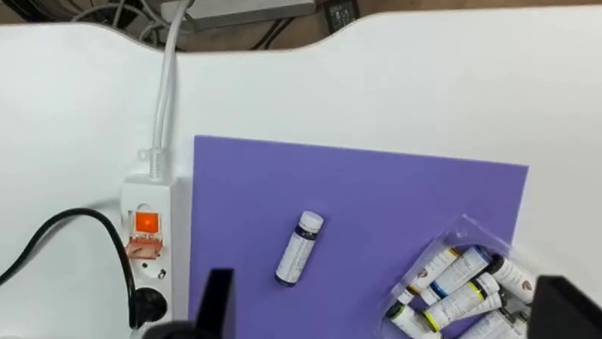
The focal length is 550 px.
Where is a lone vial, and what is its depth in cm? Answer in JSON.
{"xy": [298, 249], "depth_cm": 54.4}
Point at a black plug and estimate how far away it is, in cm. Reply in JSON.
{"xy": [149, 305], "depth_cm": 53.8}
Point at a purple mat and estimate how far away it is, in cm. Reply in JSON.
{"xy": [354, 181], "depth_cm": 54.2}
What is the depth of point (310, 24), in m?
1.17
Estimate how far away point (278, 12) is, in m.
1.13
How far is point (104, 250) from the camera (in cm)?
57.6
